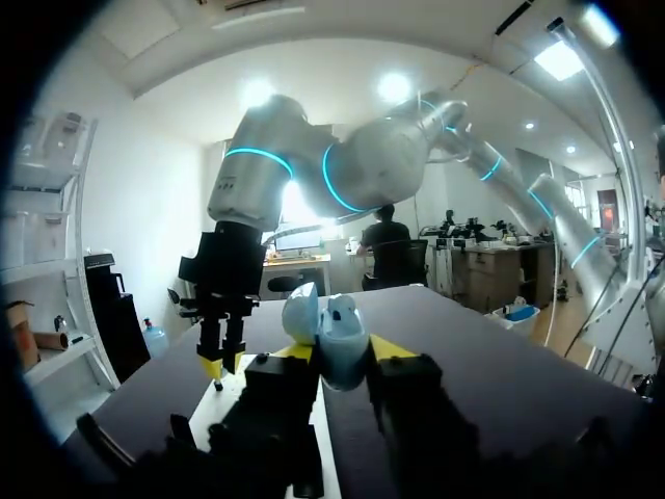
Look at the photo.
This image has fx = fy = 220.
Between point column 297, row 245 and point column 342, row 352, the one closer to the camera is point column 342, row 352.
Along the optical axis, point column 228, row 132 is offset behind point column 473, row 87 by 0.6 m.
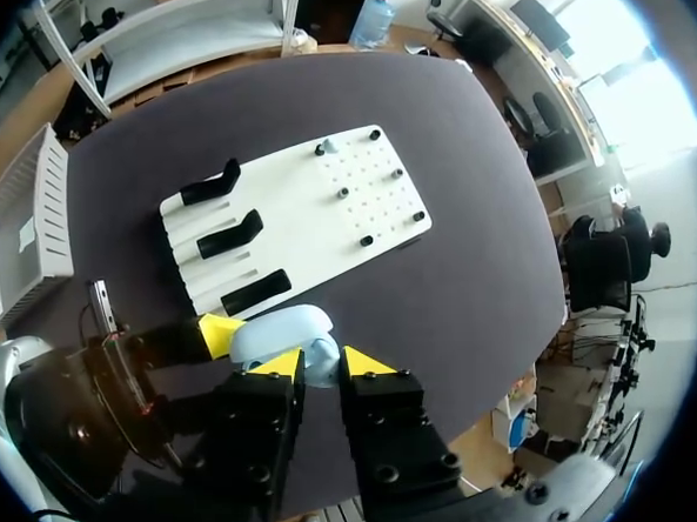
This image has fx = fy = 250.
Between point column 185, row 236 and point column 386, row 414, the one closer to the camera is point column 386, row 414.
